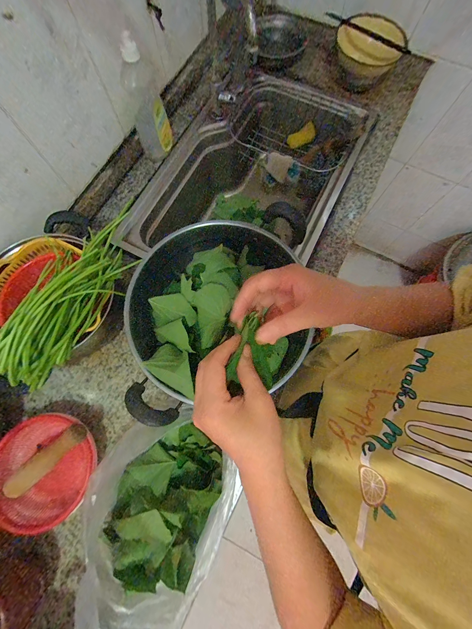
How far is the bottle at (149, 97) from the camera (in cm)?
58.4
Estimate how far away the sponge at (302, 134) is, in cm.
83.0
